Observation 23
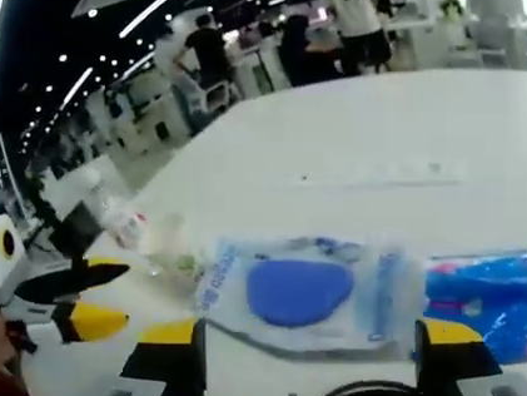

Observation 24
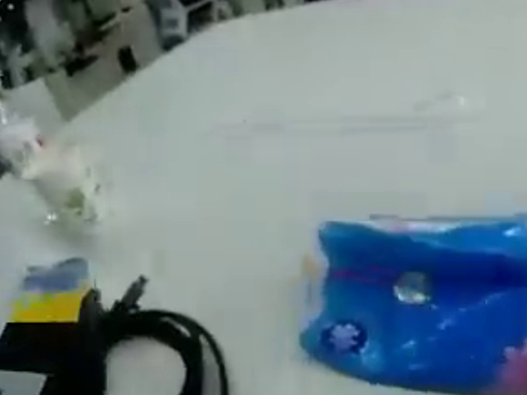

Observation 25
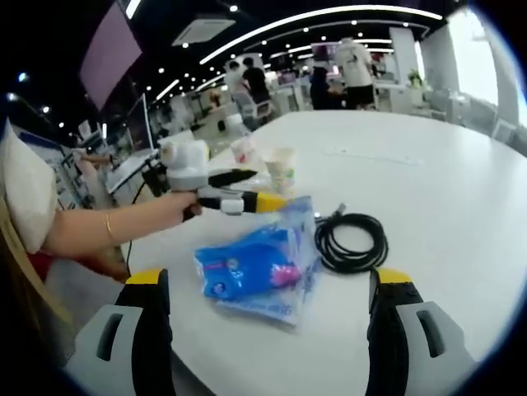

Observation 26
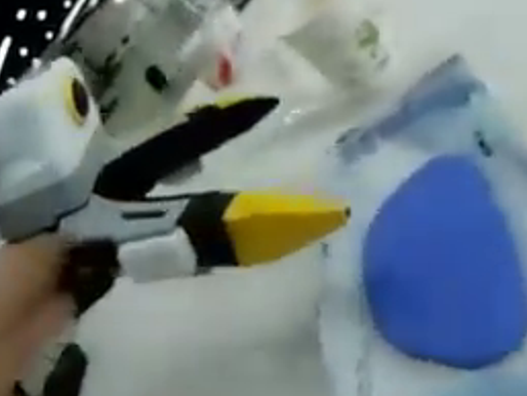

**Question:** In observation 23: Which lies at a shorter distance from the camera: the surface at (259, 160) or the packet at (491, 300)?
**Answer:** The packet at (491, 300).

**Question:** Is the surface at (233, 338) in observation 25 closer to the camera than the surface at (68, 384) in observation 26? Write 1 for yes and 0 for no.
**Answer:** 1

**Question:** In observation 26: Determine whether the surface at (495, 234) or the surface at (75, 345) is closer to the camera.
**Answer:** The surface at (495, 234).

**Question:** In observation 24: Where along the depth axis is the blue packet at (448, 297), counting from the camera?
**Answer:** Approx. 0.16 metres.

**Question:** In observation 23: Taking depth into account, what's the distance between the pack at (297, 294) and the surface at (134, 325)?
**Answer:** Approx. 0.23 metres.

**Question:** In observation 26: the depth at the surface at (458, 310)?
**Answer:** Approx. 0.15 metres.

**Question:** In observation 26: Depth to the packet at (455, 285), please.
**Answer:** Approx. 0.16 metres.

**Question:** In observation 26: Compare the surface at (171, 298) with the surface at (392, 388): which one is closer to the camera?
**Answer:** The surface at (392, 388).

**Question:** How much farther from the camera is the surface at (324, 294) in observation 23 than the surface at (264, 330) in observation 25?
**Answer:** 0.06 metres.

